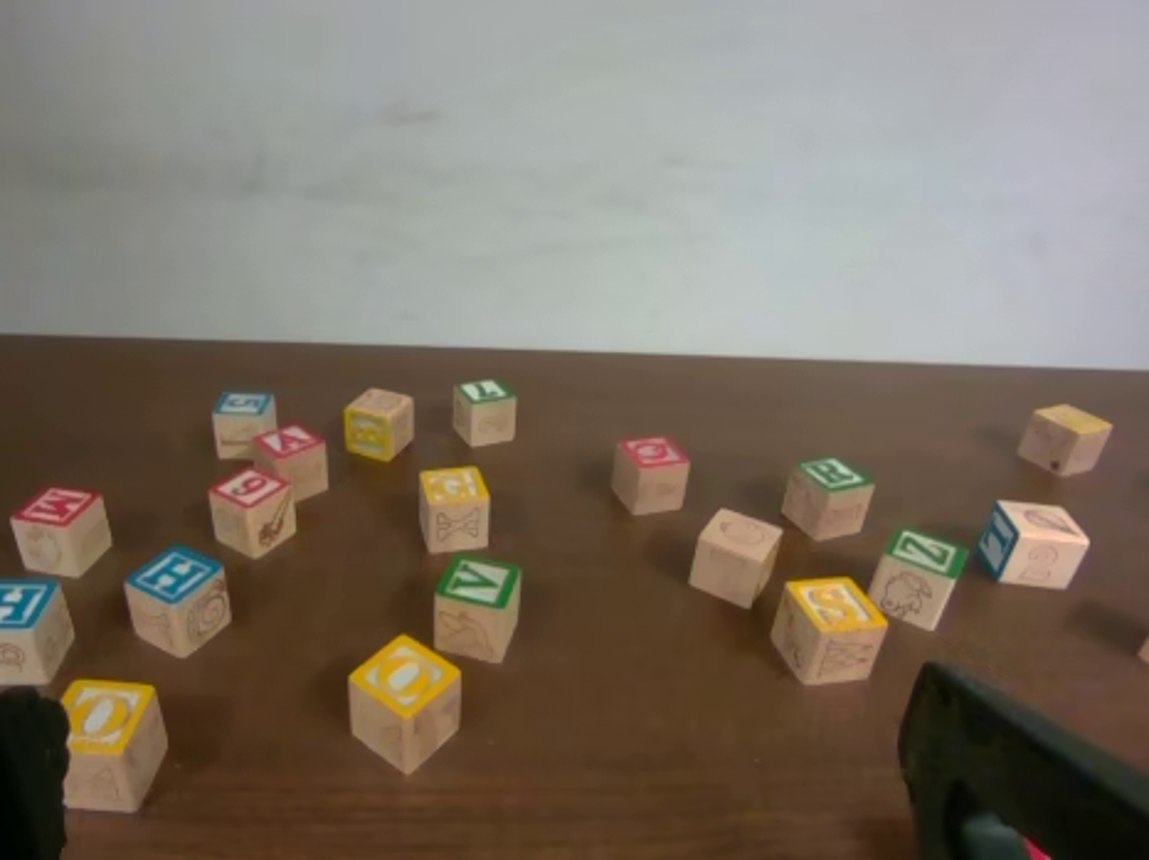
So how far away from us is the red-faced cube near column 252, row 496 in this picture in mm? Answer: Its depth is about 395 millimetres.
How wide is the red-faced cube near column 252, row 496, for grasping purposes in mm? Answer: I'd put it at 40 millimetres.
